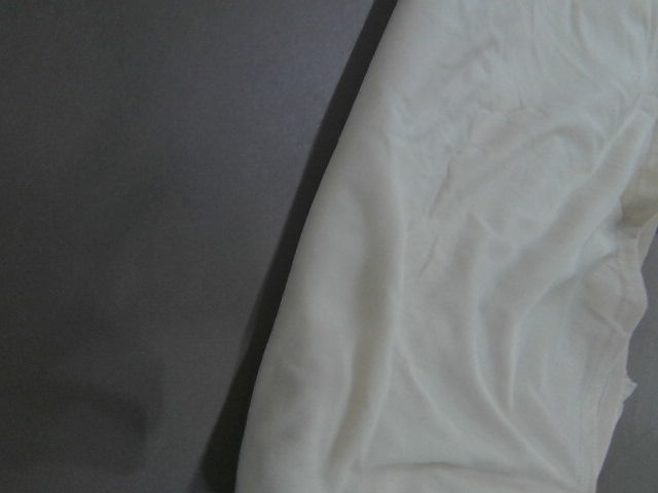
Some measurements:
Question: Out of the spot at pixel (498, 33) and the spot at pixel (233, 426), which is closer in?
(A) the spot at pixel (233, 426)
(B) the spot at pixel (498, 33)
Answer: A

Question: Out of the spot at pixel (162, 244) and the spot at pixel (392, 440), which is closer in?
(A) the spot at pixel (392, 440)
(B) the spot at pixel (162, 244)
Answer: B

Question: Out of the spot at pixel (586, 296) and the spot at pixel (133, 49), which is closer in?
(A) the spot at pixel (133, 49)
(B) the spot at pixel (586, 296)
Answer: A

